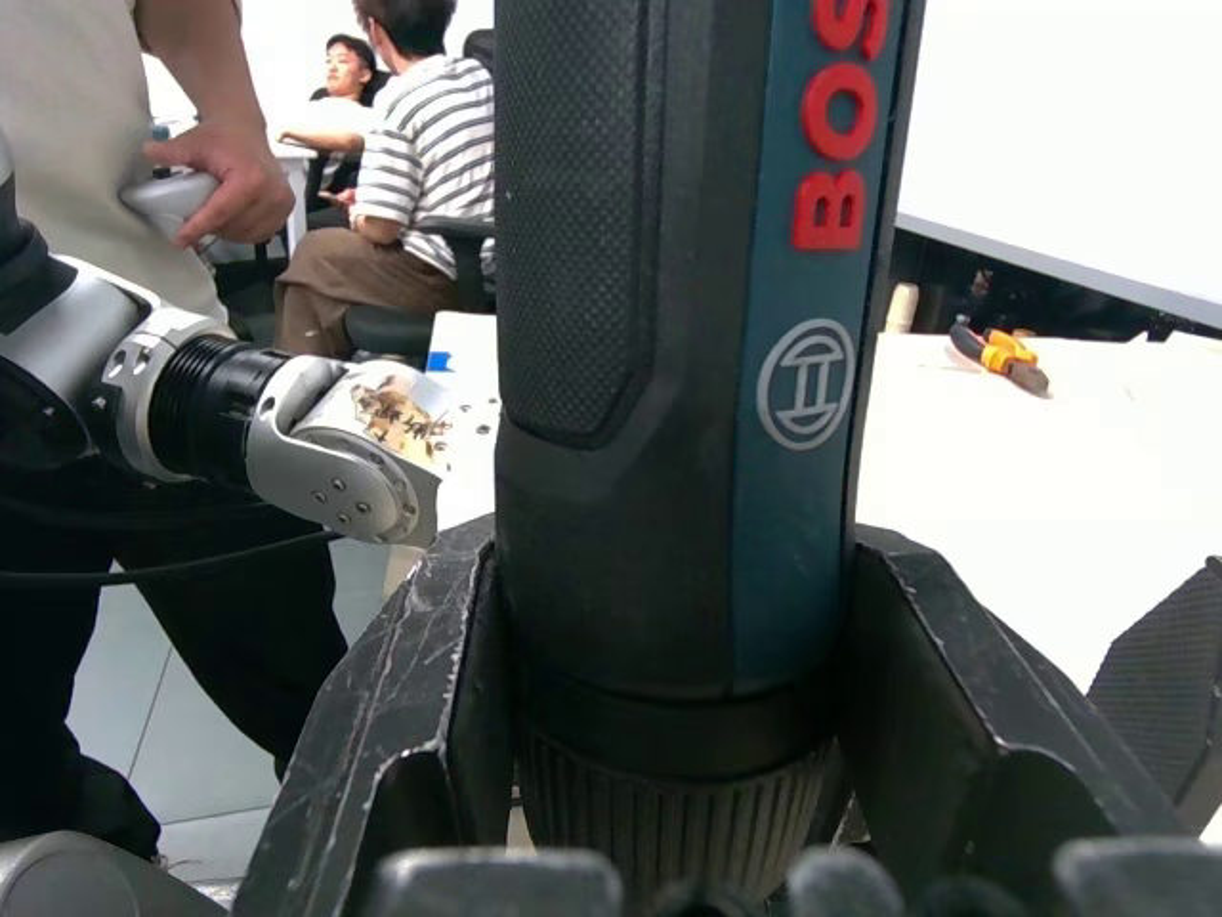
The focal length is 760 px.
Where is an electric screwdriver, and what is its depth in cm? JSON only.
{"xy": [701, 151], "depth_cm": 5.7}
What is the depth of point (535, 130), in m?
0.062
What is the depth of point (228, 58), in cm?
66.1
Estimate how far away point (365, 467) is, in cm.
24.9
